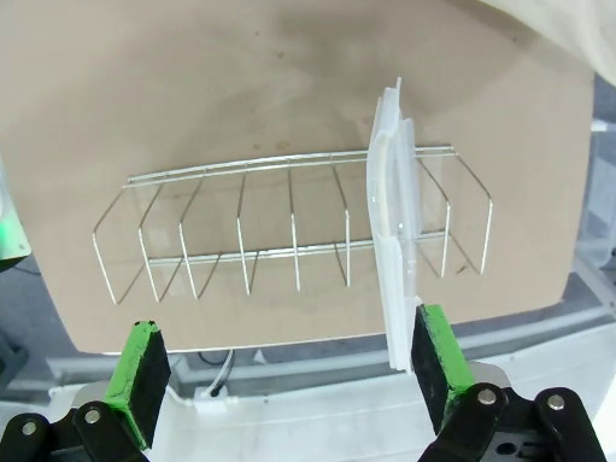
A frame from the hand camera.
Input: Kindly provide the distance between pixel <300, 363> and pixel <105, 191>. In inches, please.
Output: 57.3 inches
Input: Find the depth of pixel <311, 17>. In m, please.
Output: 0.327 meters
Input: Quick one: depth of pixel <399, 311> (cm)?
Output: 25.3 centimeters
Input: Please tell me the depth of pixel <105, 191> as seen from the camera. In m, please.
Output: 0.387 meters
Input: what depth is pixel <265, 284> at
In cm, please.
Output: 43.9 centimeters
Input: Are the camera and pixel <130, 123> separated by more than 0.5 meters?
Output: No
